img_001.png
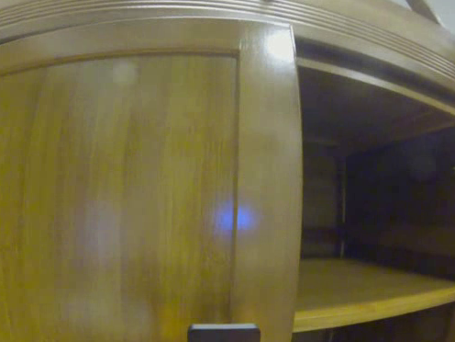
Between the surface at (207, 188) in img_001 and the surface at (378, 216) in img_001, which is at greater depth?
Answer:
surface at (378, 216) in img_001
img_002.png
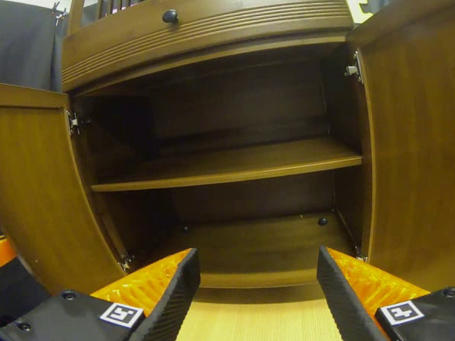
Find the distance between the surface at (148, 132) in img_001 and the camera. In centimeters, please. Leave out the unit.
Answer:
16.2
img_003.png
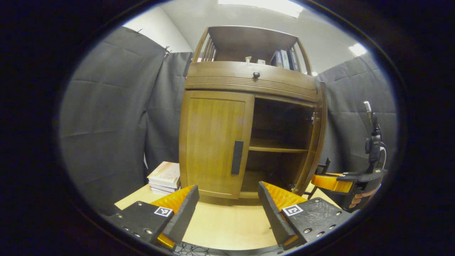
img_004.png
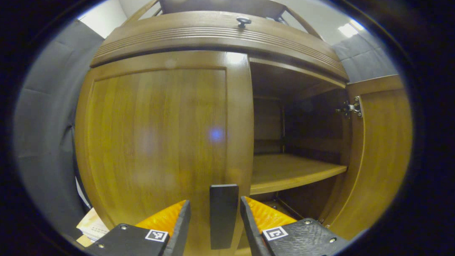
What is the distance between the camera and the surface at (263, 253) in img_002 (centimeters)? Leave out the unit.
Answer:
48.1
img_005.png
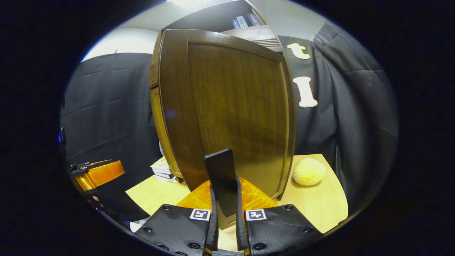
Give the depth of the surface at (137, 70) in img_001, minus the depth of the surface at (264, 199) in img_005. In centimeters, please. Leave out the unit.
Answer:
9.1
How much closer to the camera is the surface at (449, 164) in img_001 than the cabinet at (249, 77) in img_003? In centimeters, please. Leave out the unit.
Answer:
9.3
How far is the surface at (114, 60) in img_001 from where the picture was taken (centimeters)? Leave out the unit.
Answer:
16.9
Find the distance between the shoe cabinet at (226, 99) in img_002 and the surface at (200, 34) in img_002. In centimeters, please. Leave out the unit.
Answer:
30.6
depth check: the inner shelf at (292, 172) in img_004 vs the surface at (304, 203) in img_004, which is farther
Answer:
surface at (304, 203) in img_004
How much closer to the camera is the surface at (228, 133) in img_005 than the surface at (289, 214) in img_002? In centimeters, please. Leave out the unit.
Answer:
48.2
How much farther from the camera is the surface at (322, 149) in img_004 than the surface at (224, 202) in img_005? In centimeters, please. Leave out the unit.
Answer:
22.6
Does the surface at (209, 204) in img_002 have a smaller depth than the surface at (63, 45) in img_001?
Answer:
No
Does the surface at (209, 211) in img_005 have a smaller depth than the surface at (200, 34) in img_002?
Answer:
Yes
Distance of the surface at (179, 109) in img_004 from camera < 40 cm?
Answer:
Yes
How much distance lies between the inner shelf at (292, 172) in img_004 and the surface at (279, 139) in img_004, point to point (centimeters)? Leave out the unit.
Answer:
33.0
